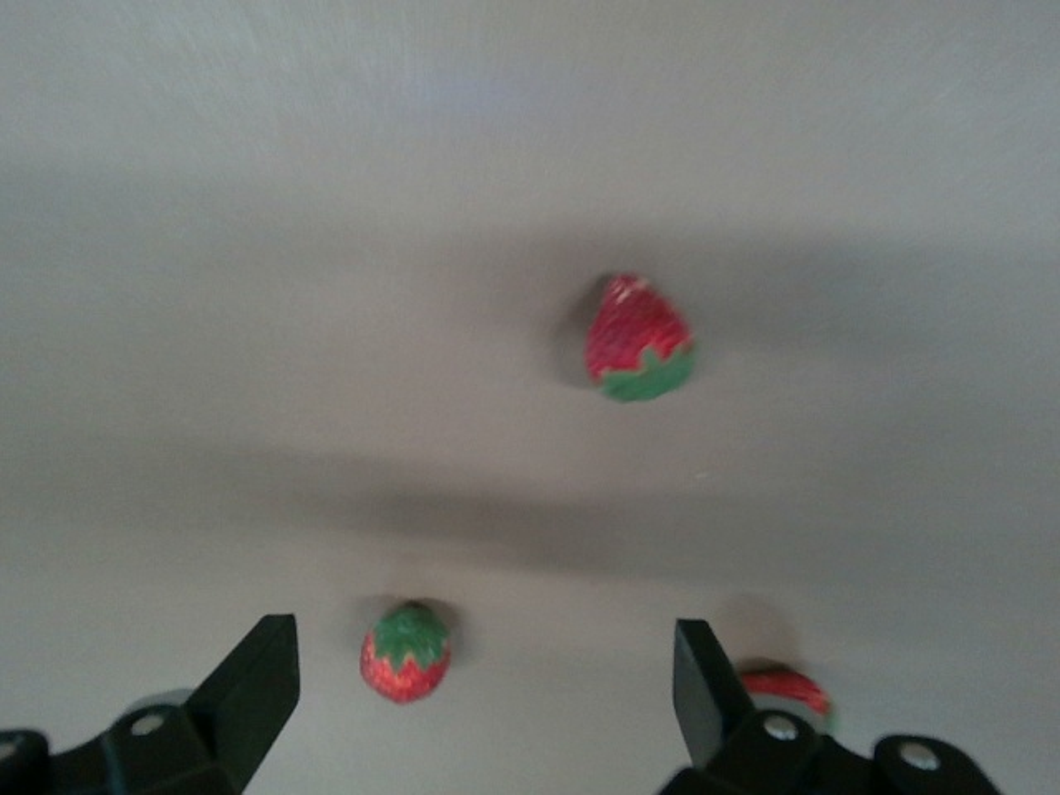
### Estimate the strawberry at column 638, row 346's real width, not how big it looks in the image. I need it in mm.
Roughly 30 mm

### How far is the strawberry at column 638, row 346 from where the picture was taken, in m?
Roughly 0.175 m

